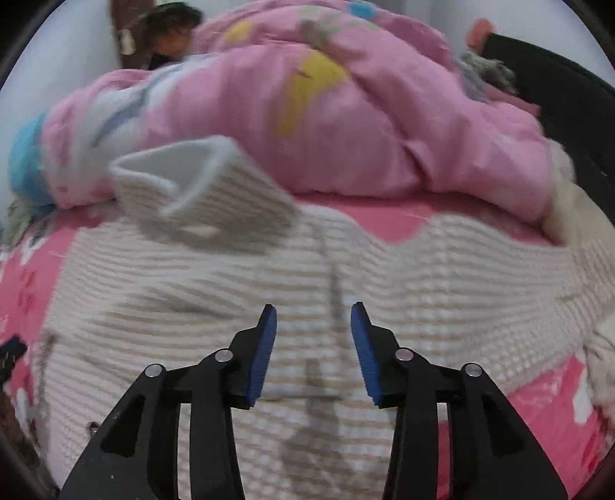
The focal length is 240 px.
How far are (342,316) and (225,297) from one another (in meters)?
0.097

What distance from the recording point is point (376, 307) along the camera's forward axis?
190mm

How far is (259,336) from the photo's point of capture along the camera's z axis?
0.090 meters

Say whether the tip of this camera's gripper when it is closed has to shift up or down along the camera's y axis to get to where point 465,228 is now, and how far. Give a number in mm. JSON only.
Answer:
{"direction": "up", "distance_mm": 59}

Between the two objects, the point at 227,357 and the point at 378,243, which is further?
the point at 378,243

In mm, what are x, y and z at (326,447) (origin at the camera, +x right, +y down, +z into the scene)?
(9, 134, 122)

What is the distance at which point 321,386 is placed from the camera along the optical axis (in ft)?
0.490

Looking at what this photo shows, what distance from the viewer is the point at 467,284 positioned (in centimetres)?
17.5

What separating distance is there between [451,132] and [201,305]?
330 mm

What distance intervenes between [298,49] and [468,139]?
0.252 meters

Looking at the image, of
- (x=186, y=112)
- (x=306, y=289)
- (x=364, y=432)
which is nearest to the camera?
(x=364, y=432)

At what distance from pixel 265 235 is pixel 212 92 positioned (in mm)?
213

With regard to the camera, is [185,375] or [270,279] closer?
[185,375]

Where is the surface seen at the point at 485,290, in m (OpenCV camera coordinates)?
(0.161, 0.035, 0.177)

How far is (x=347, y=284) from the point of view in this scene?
0.664 ft

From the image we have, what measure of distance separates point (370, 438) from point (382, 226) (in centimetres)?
22.1

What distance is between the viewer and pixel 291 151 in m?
0.290

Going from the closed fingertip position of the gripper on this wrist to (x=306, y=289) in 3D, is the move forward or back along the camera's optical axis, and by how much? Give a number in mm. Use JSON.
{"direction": "forward", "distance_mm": 69}

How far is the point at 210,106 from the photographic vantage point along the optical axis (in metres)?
0.246

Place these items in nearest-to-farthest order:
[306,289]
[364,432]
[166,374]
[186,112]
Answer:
[166,374]
[364,432]
[306,289]
[186,112]

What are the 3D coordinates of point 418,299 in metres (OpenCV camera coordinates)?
(0.084, 0.038, 0.175)

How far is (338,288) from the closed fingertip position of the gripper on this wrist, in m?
0.073

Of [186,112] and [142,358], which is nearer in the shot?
[142,358]

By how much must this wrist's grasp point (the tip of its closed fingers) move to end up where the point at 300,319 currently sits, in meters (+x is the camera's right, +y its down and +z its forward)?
(-0.012, 0.016, 0.053)

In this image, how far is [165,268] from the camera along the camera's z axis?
229 millimetres

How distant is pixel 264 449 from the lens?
11.9 cm

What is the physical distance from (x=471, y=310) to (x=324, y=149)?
24.9 cm
